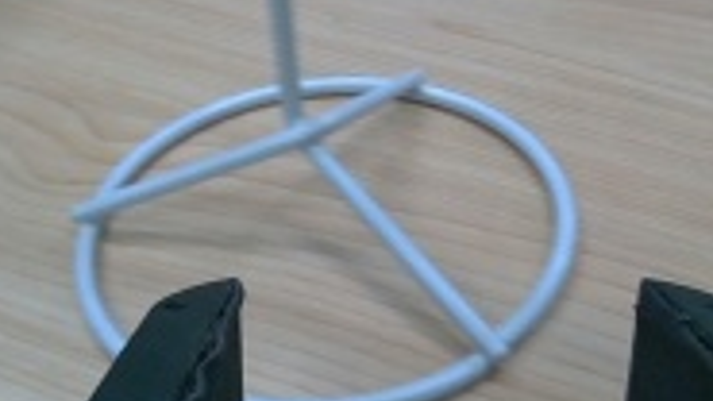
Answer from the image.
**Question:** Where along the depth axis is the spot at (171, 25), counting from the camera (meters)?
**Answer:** 0.328 meters

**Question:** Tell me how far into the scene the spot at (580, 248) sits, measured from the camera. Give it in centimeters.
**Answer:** 21.8 centimeters

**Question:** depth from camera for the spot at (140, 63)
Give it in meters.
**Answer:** 0.308 meters

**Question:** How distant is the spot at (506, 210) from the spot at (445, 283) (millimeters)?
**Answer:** 44 millimeters

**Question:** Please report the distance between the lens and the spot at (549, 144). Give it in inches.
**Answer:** 9.9 inches

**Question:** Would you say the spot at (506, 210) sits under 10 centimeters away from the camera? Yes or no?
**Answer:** No

